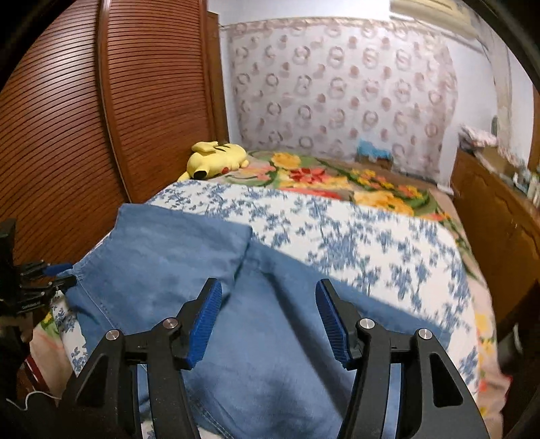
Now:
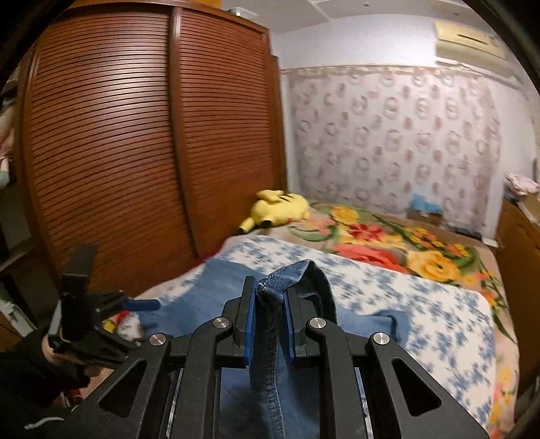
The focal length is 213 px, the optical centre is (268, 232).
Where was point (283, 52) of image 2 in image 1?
[223, 9]
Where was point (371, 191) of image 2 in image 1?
[315, 139]
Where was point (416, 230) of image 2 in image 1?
[364, 172]
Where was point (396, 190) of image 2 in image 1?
[342, 137]
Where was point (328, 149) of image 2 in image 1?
[269, 100]
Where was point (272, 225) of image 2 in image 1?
[208, 176]
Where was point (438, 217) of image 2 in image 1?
[387, 162]
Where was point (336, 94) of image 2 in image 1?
[277, 46]
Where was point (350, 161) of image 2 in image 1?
[292, 110]
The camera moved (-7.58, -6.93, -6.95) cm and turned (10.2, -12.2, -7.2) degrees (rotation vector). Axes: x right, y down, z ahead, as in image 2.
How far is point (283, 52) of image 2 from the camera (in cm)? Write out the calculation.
Match in image 1: (223, 9)
Lens distortion: too large to triangulate
Depth ≈ 175.3 cm
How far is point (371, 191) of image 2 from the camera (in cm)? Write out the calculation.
Match in image 1: (315, 139)
Lens distortion: too large to triangulate
Depth ≈ 190.4 cm
